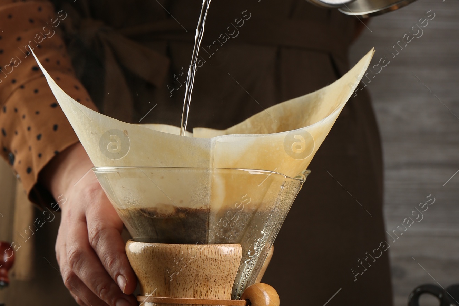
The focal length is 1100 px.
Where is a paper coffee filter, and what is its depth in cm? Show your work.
Pixel: (209, 146)
Edge pixels: (82, 144), (333, 121)
Apparent span = √((333 − 82)² + (144 − 121)²) = 252 px
Physical span ≈ 15.8 cm
Depth = focal length × physical span ÷ apparent span = 1100 × 15.8 ÷ 252 = 69.0 cm
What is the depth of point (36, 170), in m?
0.94
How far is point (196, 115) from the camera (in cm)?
81.8
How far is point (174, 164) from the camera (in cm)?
66.9
